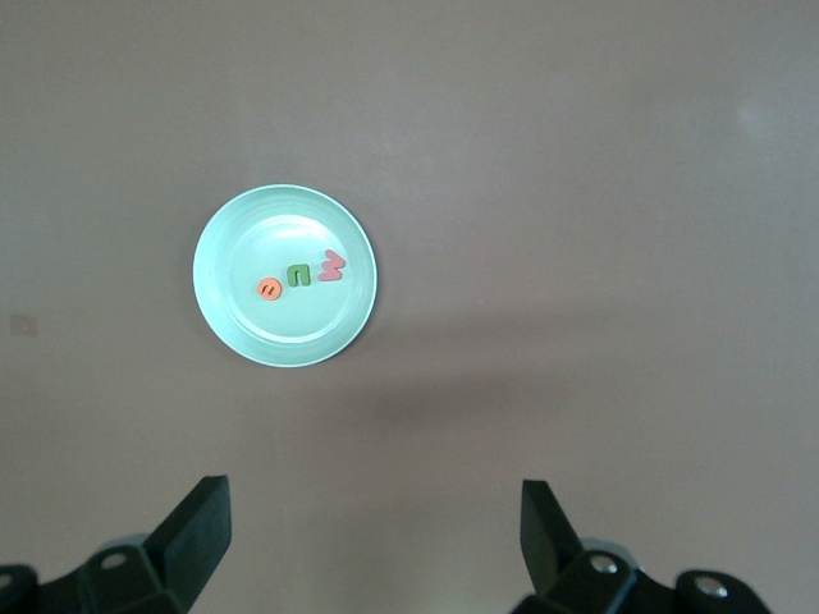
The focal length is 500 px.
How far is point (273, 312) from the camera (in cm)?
56.0
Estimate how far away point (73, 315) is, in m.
0.56
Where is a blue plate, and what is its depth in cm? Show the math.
Location: (286, 282)
Endpoints: (193, 276), (375, 276)
Apparent size = 375 - 193 = 182 px
Actual size ≈ 19.7 cm
Depth = focal length · actual size / apparent size = 500 · 19.7 / 182 = 54.1 cm
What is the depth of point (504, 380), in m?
0.58
